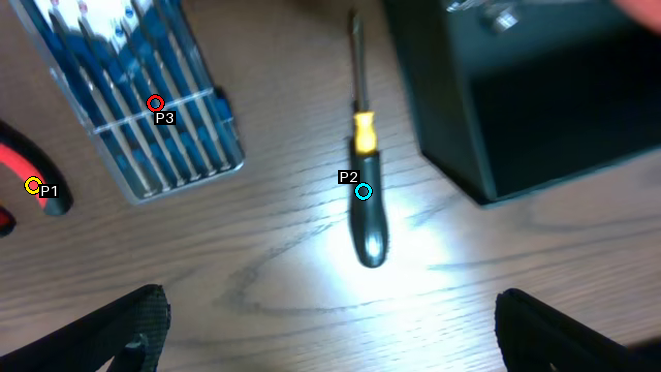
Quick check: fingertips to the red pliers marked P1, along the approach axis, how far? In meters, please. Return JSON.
{"answer_m": 0.098}
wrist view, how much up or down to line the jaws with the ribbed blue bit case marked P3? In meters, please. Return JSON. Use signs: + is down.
{"down_m": -0.033}
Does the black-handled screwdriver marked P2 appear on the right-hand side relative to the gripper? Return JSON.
{"answer": true}
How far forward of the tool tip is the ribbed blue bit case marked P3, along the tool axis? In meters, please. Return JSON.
{"answer_m": 0.111}
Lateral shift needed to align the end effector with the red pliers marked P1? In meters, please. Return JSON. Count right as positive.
{"right_m": -0.169}
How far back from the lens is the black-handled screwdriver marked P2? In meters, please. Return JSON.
{"answer_m": 0.201}
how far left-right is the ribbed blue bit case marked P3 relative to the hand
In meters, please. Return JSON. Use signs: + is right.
{"right_m": -0.095}
